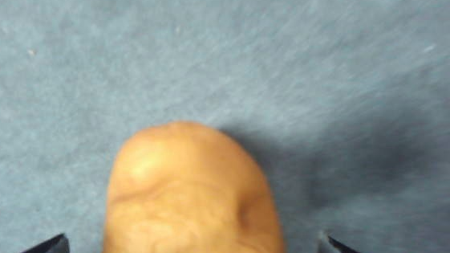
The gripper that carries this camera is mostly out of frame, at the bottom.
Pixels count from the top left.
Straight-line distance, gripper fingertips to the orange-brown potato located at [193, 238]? Roughly 3.9 centimeters.
